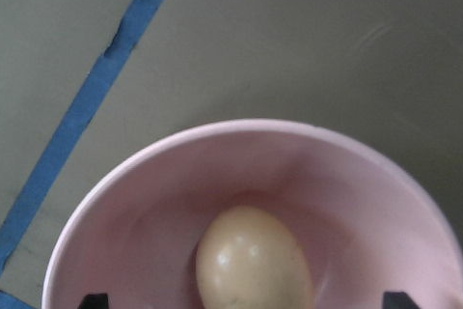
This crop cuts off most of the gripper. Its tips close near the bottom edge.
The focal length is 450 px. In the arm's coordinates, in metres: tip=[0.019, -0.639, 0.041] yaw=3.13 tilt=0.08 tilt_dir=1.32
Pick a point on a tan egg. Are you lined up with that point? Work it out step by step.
Tan egg: at (254, 275)
Going straight down, the gripper lands at: (241, 295)
Offset right in the picture: about 0.004 m
Offset up in the picture: about 0.007 m
Picture right, in the arm's axes = (cos(yaw), sin(yaw)) = (cos(3.13), sin(3.13)) = (-1.000, 0.012)
Picture up, in the arm's axes = (-sin(yaw), cos(yaw)) = (-0.012, -1.000)
Move = offset right * picture right + offset up * picture up = 0.004 * (-1.000, 0.012) + 0.007 * (-0.012, -1.000) = (-0.004, -0.007) m
New position = tip + move = (0.019, -0.639) + (-0.004, -0.007) = (0.015, -0.646) m
Distance to move = sqrt((-0.004)^2 + (-0.007)^2) = 0.008 m
Lined up (within 0.02 m)? 0.008 < 0.02, so yes
